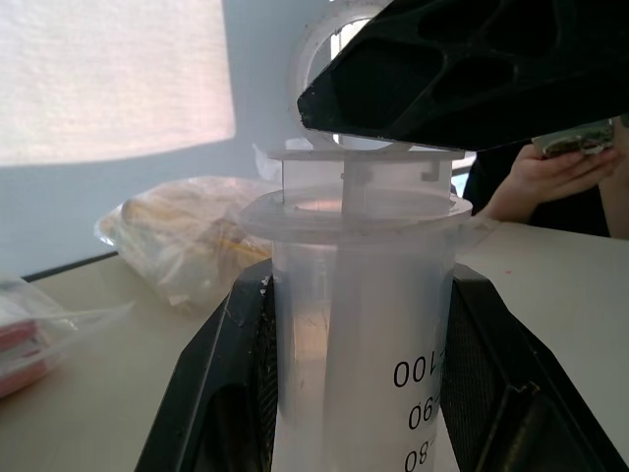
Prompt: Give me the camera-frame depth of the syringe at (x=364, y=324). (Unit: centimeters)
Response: Somewhere near 7.3 centimeters.

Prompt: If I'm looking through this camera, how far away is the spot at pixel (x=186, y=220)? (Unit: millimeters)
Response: The camera is 446 millimeters from the spot at pixel (x=186, y=220).

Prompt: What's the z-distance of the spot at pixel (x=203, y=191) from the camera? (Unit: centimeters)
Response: It's roughly 53.1 centimeters from the lens.

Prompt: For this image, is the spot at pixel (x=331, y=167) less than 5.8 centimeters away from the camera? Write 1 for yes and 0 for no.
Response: 0

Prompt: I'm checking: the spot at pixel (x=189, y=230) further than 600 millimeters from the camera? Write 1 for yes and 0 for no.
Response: 0

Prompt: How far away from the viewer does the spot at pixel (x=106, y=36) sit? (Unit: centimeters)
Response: Roughly 64.2 centimeters.

